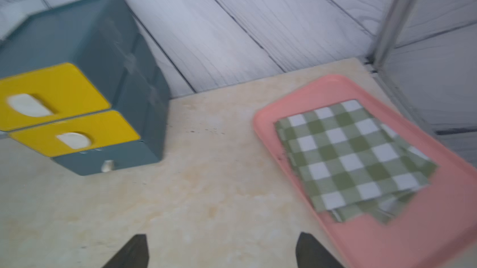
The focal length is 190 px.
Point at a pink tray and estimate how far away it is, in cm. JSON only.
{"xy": [427, 243], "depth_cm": 22.8}
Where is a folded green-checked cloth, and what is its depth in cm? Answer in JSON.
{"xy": [350, 155], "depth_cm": 29.7}
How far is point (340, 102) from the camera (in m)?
0.35
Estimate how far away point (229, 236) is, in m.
0.28
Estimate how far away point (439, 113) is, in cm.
32.1
